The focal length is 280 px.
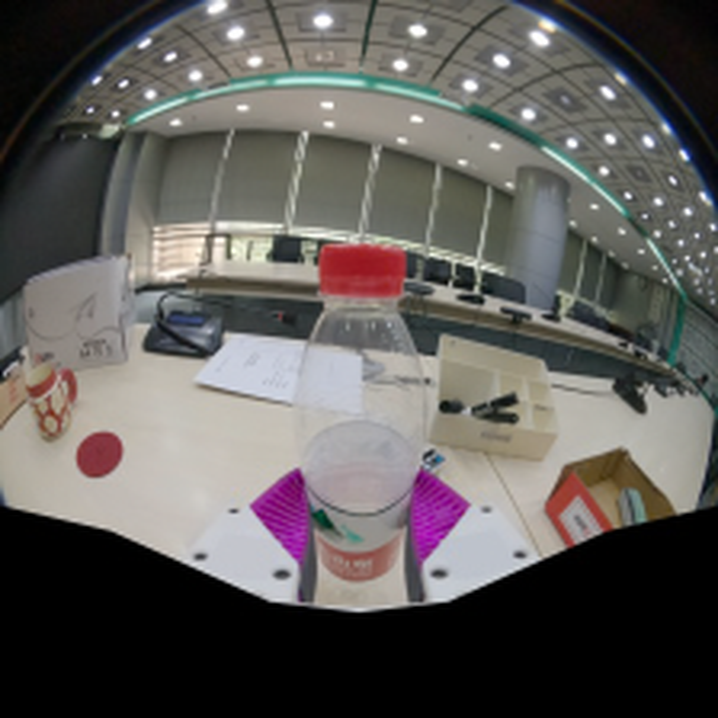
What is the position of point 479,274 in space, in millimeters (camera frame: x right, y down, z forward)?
(2477, -1747, 5318)

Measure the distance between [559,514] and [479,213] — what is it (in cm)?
634.4

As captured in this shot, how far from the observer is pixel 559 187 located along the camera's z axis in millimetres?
2953

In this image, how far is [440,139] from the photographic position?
327.6 centimetres

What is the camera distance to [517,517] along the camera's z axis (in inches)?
10.56

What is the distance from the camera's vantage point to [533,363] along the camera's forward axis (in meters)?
0.471

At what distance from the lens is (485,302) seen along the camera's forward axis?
1.797 m

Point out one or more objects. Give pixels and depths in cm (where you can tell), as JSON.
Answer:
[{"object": "red cap", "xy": [367, 270]}, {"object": "bottle", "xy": [363, 402]}, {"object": "pale tabletop", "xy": [193, 450], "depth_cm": 29.5}, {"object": "orange box", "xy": [601, 495]}, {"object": "clear tray", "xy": [492, 402]}, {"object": "red disc", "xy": [100, 456]}]

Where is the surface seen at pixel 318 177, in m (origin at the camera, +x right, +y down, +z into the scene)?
(-0.750, -3.220, 4.234)

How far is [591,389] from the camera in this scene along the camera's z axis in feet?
2.324

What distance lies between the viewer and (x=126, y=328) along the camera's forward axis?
1.444ft

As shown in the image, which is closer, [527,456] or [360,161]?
[527,456]

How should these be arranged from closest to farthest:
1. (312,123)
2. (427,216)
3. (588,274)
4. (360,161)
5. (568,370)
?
(568,370)
(312,123)
(360,161)
(427,216)
(588,274)

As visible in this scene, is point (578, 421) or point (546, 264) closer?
point (578, 421)

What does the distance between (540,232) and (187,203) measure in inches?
234.72

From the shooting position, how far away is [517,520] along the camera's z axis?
0.864ft

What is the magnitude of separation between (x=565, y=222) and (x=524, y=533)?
5.014 metres

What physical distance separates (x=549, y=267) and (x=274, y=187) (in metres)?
4.803
